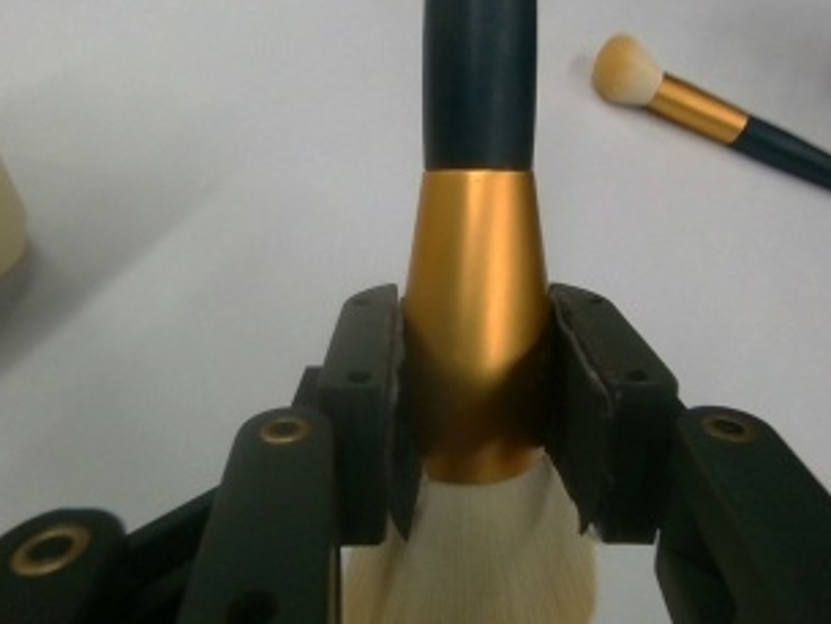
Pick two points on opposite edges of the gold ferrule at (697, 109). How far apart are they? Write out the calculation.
Physical span ≈ 4.5 cm
Edge pixels: (657, 90), (740, 131)
Apparent span = √((740 - 657)² + (131 - 90)²) = 93 px
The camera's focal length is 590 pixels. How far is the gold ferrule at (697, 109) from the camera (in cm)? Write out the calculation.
Distance from the camera = focal length · physical span / apparent span = 590 · 4.5 / 93 = 28.5 cm
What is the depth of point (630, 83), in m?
0.28
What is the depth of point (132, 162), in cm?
21.3
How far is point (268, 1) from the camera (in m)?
0.28
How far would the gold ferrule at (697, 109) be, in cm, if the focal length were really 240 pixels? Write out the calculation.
Distance from the camera = focal length · physical span / apparent span = 240 · 4.5 / 93 = 11.6 cm
